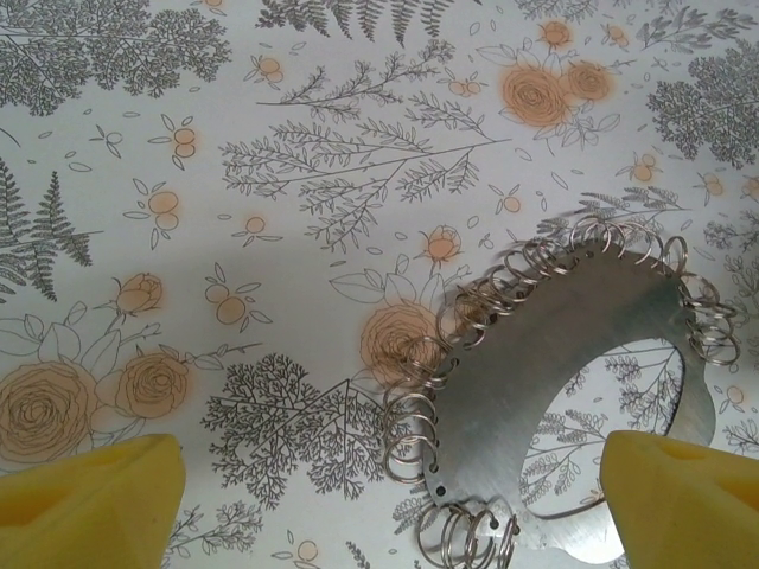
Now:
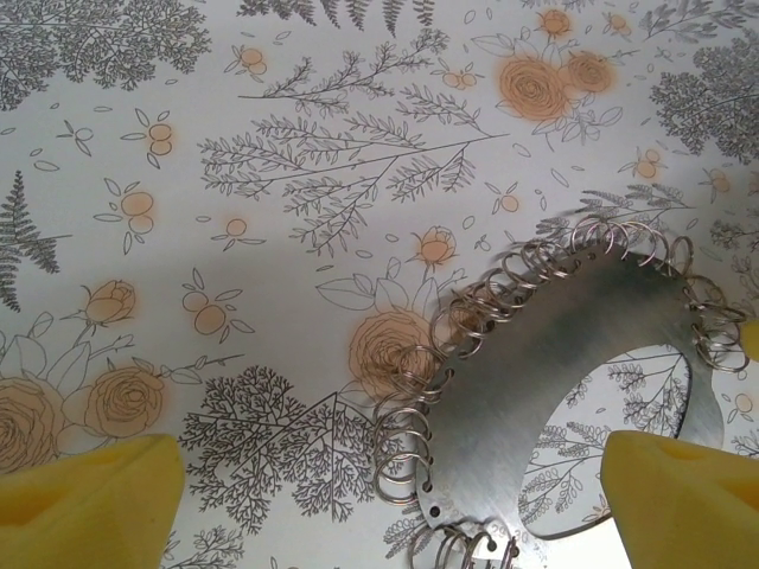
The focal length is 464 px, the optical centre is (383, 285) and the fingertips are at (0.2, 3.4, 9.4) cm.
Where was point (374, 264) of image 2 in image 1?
[383, 260]
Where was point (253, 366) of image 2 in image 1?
[271, 354]
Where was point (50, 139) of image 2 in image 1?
[83, 142]
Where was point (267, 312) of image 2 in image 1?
[284, 304]
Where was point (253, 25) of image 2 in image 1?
[270, 36]
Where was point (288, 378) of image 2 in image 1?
[304, 366]
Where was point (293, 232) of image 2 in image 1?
[308, 230]
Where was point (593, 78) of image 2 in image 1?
[592, 87]
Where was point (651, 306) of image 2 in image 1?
[646, 302]
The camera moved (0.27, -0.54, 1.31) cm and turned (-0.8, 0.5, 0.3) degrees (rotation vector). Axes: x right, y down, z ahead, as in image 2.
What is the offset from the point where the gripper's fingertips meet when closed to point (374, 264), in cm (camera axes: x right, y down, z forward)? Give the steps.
Match in image 1: (383, 260)
Lens distortion: small
Corrected for the turn = (383, 260) rotated by (0.8, -0.5, -0.3) degrees = (379, 254)
Parallax in y = 254 − 264 = -10 px
Pixels from centre = 254 − 285 = -31 px
Depth = (focal length × move down − pixels from centre × move ahead) ÷ parallax = (464 × (-0.54) − (-31) × 1.31) ÷ (-10) = (-250.56 − (-40.61)) ÷ (-10) = -209.95 ÷ (-10) = 21.0 cm
Right of the camera = (x − centre x) × depth ÷ focal length = (374 − 383) × 21.0 ÷ 464 = -0.4 cm
Down from the camera = (y − centre y) × depth ÷ focal length = (264 − 285) × 21.0 ÷ 464 = -1.0 cm
From the fingertips = (right, down, depth) − fingertips = (-0.4, -1.0, 21.0) − (0.2, 3.4, 9.4) = (-0.6, -4.4, 11.6) cm
Between the fingers? no
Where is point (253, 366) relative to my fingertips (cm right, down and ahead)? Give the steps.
Match in image 1: (271, 354)
Lens distortion: small
Corrected for the turn = (271, 354) rotated by (0.8, -0.5, -0.3) degrees = (267, 348)
Parallax in y = 348 − 366 = -18 px
Pixels from centre = 348 − 285 = 63 px
Depth = (focal length × move down − pixels from centre × move ahead) ÷ parallax = (464 × (-0.54) − 63 × 1.31) ÷ (-18) = (-250.56 − 82.53) ÷ (-18) = -333.09 ÷ (-18) = 18.5 cm
Right of the camera = (x − centre x) × depth ÷ focal length = (253 − 383) × 18.5 ÷ 464 = -5.2 cm
Down from the camera = (y − centre y) × depth ÷ focal length = (366 − 285) × 18.5 ÷ 464 = 3.2 cm
From the fingertips = (right, down, depth) − fingertips = (-5.2, 3.2, 18.5) − (0.2, 3.4, 9.4) = (-5.4, -0.2, 9.1) cm
Between the fingers? no
